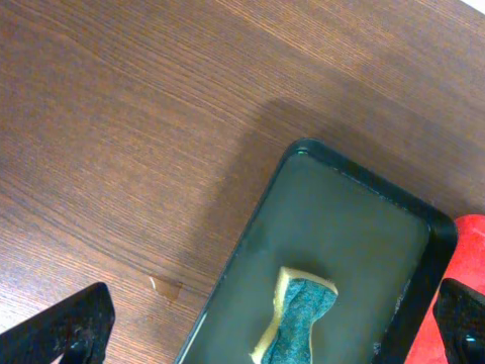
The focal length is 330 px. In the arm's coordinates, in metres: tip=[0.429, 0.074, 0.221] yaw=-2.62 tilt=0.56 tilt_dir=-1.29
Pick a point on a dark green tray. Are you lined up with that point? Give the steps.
Dark green tray: pixel (340, 226)
Where the gripper would land: (241, 237)
Gap right in the image ≈ 0.099 m
Gap up in the image ≈ 0.010 m
Image right, in the arm's axes = (cos(yaw), sin(yaw)) = (cos(-2.62), sin(-2.62)) = (-0.867, -0.498)
Image up, in the arm's axes = (-sin(yaw), cos(yaw)) = (0.498, -0.867)
Move = gap right × image right + gap up × image up = 0.099 × (-0.867, -0.498) + 0.010 × (0.498, -0.867) = (-0.081, -0.058) m
New position = tip + move = (0.429, 0.074) + (-0.081, -0.058) = (0.348, 0.016) m
Length of the move = √((-0.081)² + (-0.058)²) = 0.100 m
Lined up (within 0.02 m)? 0.100 ≥ 0.02, so no
